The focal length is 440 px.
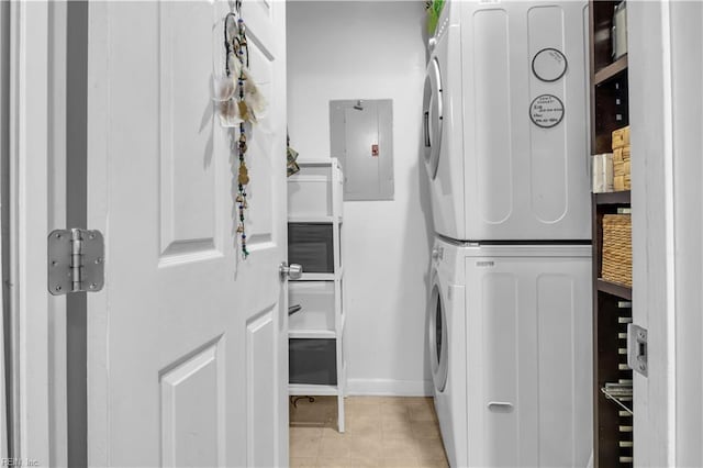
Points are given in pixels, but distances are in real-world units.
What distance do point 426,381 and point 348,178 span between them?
1330 mm

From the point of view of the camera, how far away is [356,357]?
2.71m

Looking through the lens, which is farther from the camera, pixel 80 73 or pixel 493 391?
pixel 493 391

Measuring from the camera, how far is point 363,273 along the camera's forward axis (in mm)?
2699

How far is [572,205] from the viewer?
1.61m

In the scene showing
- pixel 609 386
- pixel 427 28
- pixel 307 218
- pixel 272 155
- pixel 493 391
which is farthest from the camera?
pixel 427 28

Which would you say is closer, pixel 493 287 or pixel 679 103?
pixel 679 103

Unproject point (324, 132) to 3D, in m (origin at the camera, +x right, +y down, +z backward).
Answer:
(-0.17, -0.63, -2.72)

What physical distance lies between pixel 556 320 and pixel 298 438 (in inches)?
52.8

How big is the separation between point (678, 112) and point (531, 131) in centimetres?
118

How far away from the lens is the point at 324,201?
223 cm

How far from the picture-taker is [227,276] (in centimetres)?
98

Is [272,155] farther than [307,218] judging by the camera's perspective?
No

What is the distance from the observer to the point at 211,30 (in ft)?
2.96

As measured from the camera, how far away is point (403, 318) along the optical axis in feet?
8.82

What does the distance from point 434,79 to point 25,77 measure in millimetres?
1585

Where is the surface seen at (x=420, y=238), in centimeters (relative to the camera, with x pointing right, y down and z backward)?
(42, 3, -267)

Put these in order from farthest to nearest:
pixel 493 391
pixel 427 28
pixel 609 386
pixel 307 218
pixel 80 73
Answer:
pixel 427 28 > pixel 307 218 > pixel 493 391 > pixel 609 386 > pixel 80 73

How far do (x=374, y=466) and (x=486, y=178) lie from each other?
4.29 ft

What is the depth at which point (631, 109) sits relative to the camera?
0.58 m

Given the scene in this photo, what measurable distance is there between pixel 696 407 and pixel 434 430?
1.92 metres

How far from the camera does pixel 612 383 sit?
41.6 inches

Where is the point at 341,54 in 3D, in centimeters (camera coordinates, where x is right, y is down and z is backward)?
(-6, -111, -269)
